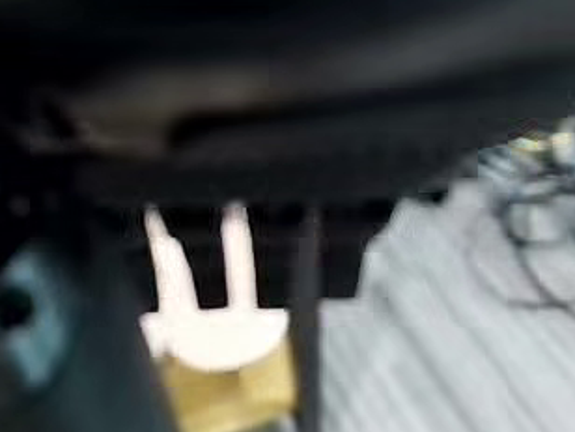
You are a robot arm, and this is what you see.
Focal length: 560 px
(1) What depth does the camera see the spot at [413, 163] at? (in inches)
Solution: I'd estimate 2.6 in.
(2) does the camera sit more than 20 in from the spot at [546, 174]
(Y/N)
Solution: Y
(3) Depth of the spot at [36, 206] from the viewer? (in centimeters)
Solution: The camera is 6.5 cm from the spot at [36, 206].
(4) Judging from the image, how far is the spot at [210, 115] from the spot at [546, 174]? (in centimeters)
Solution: Approximately 89.0 cm.
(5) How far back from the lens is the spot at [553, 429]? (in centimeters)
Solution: 58.6 cm.
